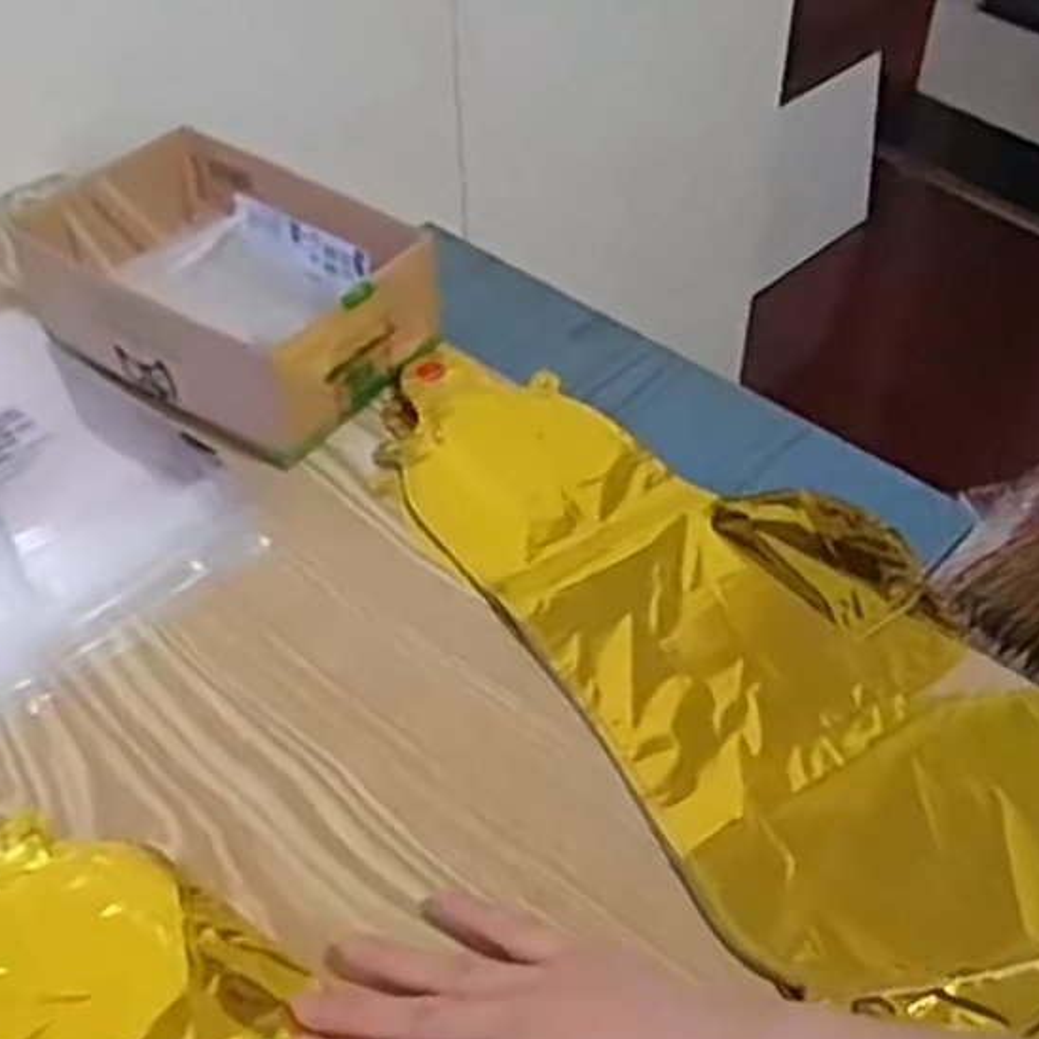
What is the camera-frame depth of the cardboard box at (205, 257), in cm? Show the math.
Edges: (29, 201), (392, 377)
Actual span parallel to the image plane ≈ 20.7 cm
Span in pixels = √((392 − 29)² + (377 − 201)²) = 403 px
Focal length ≈ 1240 px
Depth = focal length × actual span / span in pixels = 1240 × 20.7 / 403 = 63.7 cm
